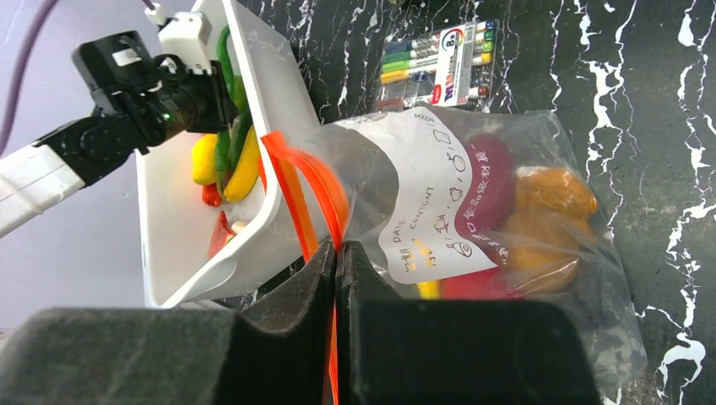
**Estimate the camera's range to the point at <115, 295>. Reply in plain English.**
From the lens, the point at <115, 295> is about 69.9 cm away.

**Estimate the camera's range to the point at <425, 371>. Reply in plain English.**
From the lens, the point at <425, 371> is about 3.0 cm away.

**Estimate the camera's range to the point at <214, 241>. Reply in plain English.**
From the lens, the point at <214, 241> is about 57.6 cm away.

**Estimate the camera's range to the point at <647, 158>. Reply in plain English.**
From the lens, the point at <647, 158> is about 28.2 cm away.

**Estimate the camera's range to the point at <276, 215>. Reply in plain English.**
From the lens, the point at <276, 215> is about 36.3 cm away.

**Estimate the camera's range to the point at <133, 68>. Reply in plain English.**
From the lens, the point at <133, 68> is about 40.3 cm away.

